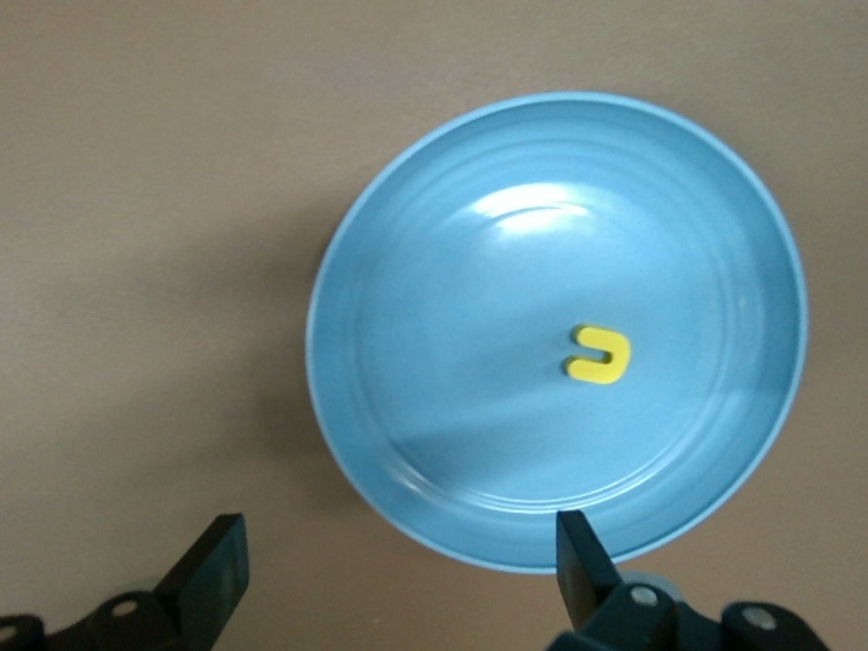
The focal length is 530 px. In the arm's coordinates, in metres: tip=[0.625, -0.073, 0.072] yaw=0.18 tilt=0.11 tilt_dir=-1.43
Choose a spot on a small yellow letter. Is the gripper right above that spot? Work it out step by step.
Small yellow letter: pixel (617, 354)
Spot straight below the gripper: (411, 426)
Gap right in the image ≈ 0.088 m
Gap up in the image ≈ 0.033 m
Image right, in the arm's axes = (cos(yaw), sin(yaw)) = (cos(0.18), sin(0.18)) = (0.984, 0.179)
Image up, in the arm's axes = (-sin(yaw), cos(yaw)) = (-0.179, 0.984)
Move = gap right * image right + gap up * image up = 0.088 * (0.984, 0.179) + 0.033 * (-0.179, 0.984) = (0.081, 0.048) m
Goal = tip + move = (0.625, -0.073) + (0.081, 0.048) = (0.706, -0.025) m
Distance to move = sqrt(0.081^2 + 0.048^2) = 0.094 m
Lined up (within 0.02 m)? 0.094 >= 0.02, so no
